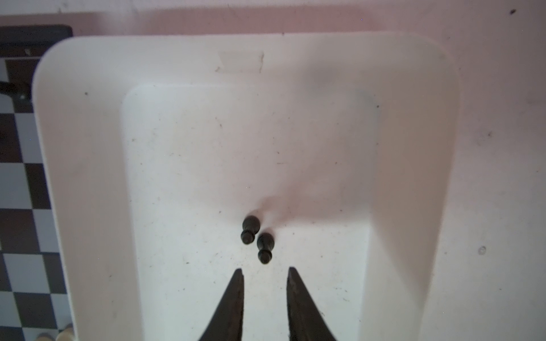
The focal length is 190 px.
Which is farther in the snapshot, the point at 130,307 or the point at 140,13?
the point at 130,307

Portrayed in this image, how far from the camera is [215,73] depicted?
10.7 cm

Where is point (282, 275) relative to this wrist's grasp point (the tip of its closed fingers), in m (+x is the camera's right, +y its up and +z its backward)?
(0.015, -0.021, -0.043)

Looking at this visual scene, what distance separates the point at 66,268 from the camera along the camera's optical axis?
0.101m

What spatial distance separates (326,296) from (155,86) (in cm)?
17.7

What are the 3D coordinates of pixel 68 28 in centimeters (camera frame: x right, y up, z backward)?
(-10.3, 7.0, -10.1)

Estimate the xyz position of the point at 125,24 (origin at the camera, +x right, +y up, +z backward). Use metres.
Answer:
(-0.085, 0.084, -0.118)

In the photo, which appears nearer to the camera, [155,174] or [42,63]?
[42,63]

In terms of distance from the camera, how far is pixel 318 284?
13.7 centimetres

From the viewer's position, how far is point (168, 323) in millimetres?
149

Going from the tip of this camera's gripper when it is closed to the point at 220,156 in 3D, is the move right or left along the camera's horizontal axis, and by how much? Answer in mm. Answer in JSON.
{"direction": "left", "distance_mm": 27}

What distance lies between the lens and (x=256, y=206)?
0.129m

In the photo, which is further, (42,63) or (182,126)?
(182,126)

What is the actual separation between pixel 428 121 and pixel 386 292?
0.097 meters

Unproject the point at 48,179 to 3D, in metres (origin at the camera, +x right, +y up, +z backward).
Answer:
(-0.104, -0.005, -0.093)

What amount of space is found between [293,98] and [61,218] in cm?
13.9

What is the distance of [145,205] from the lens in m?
0.134

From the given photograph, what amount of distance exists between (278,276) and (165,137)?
119 mm

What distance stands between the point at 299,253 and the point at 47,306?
177mm

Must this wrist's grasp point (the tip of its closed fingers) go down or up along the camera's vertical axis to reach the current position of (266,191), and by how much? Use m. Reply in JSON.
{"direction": "up", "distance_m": 0.037}

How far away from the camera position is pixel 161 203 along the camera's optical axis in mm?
133

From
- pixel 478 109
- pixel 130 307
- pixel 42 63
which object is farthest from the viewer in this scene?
pixel 130 307

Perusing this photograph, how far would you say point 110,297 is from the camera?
12.5 cm

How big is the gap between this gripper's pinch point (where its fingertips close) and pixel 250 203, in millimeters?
46

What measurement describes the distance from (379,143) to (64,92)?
17.4 centimetres

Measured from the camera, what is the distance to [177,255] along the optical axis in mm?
138

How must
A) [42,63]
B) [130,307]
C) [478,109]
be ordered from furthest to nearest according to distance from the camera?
[130,307]
[478,109]
[42,63]
